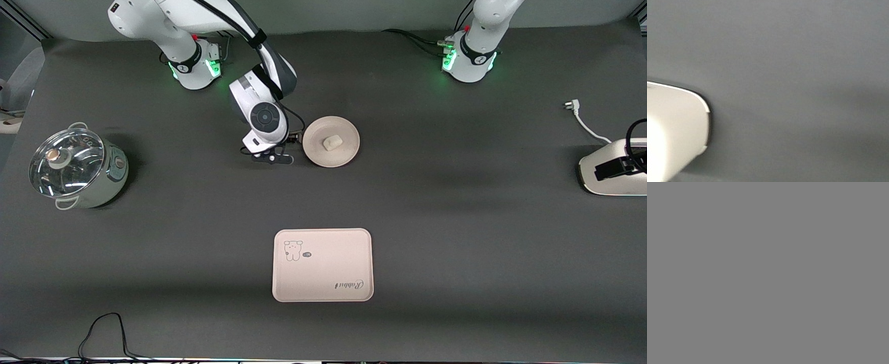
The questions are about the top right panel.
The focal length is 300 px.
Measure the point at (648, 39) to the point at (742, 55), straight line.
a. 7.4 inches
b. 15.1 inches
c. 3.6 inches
a. 7.4 inches

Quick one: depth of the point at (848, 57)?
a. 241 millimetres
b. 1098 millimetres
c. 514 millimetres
c. 514 millimetres

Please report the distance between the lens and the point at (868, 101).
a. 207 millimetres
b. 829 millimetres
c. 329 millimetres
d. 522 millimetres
d. 522 millimetres

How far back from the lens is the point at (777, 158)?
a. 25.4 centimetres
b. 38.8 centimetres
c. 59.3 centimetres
c. 59.3 centimetres

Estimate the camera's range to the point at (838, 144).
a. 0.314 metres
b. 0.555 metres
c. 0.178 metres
b. 0.555 metres

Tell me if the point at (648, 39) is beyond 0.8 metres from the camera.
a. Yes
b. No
b. No

